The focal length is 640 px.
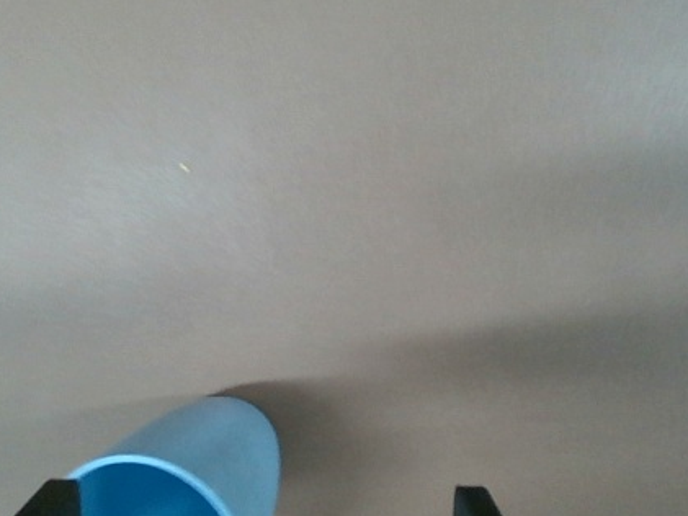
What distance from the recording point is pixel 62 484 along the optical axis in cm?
13.9

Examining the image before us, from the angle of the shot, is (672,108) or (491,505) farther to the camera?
(672,108)

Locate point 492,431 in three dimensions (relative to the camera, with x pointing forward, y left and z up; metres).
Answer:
(0.303, -0.071, -0.083)

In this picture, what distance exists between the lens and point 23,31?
1.010ft

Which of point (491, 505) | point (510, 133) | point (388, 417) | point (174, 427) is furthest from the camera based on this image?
point (388, 417)

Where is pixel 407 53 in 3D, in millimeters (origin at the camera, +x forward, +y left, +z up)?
(289, -28, 92)

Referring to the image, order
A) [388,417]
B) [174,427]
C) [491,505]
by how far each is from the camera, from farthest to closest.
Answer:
1. [388,417]
2. [174,427]
3. [491,505]

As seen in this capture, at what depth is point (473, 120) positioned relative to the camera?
0.29 meters

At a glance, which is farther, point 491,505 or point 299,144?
point 299,144

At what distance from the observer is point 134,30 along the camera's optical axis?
30.2 cm

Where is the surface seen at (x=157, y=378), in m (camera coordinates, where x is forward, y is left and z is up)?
(0.320, 0.096, -0.062)

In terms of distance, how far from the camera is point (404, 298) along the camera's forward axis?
0.987ft

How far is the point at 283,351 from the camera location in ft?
1.02

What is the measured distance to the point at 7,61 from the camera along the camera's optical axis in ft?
1.02

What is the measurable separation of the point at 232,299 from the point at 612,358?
0.588 feet

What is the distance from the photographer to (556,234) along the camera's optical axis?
0.29 metres

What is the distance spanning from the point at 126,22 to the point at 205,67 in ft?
0.15

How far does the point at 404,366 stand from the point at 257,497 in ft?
0.31

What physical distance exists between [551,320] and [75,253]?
23.6cm

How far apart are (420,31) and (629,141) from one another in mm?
103

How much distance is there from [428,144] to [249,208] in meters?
0.09

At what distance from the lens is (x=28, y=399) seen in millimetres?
330

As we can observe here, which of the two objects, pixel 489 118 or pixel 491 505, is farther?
pixel 489 118
